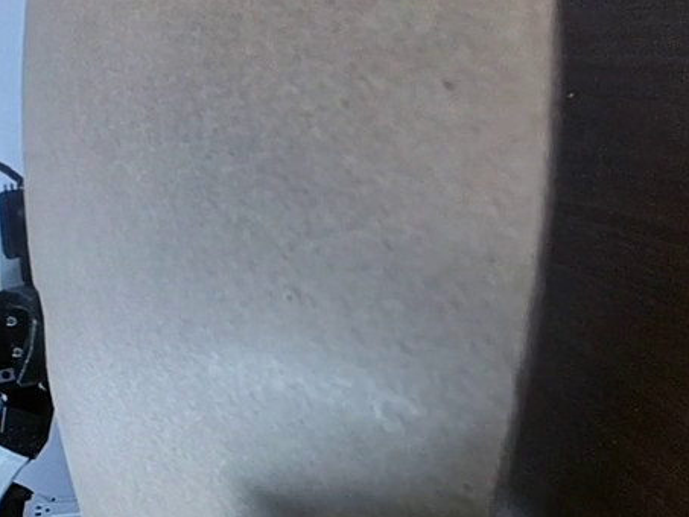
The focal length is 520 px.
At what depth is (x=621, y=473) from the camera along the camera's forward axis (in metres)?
0.221

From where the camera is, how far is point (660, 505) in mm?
194

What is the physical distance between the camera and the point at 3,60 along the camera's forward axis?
54.6 centimetres

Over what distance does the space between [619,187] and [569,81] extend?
3.71 inches

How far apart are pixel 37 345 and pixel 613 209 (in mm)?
360

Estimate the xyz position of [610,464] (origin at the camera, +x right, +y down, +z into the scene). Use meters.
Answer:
(0.139, 0.105, 0.229)

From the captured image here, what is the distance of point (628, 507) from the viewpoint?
0.210 meters

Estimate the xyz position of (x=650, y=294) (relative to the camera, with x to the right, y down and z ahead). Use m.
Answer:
(0.157, 0.016, 0.234)

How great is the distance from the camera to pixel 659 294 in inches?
9.00

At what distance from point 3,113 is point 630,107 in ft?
2.274

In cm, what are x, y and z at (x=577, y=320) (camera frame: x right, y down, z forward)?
(13.4, 3.4, 27.6)

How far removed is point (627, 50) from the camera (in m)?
0.270

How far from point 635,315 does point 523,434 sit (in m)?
0.103

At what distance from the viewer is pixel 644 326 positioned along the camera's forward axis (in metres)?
0.233

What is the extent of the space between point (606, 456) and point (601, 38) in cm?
25.8

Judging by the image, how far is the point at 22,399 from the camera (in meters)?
0.371

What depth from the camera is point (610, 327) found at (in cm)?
25.2
